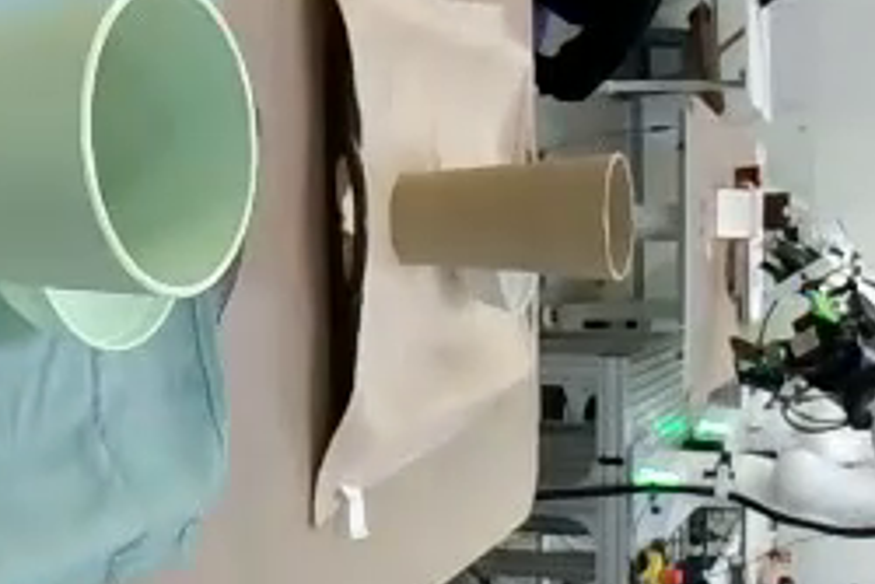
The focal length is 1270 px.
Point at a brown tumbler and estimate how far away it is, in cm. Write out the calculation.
Position in the image: (544, 215)
Endpoints: (512, 166), (512, 267)
Size in pixels = 267 - 166 = 101 px
Real size ≈ 6.9 cm
Depth = focal length * real size / size in pixels = 1270 * 6.9 / 101 = 86.8 cm
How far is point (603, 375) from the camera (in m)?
2.72
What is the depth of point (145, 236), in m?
0.36
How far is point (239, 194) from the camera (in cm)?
36.8
